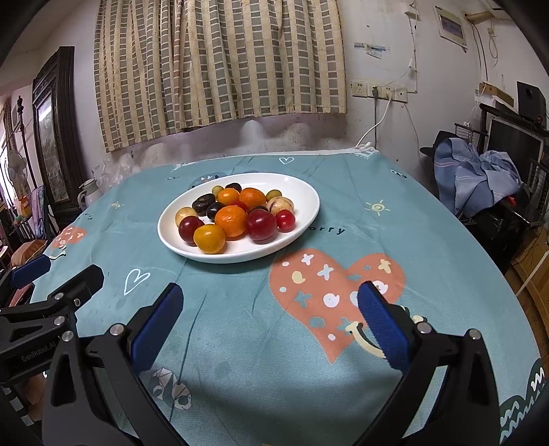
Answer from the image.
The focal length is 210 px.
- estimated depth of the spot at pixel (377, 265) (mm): 220
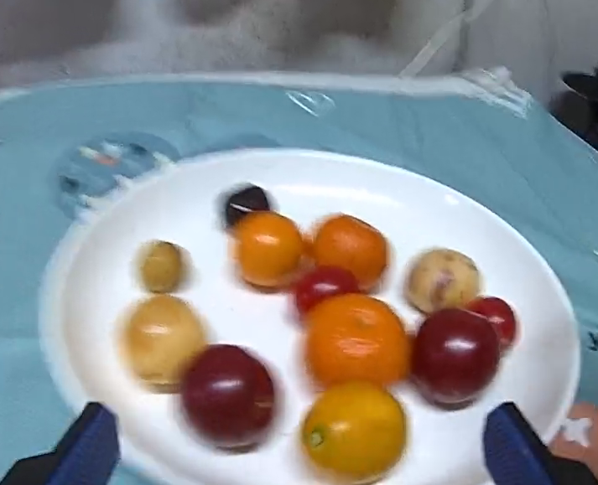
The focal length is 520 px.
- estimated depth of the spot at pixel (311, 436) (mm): 163
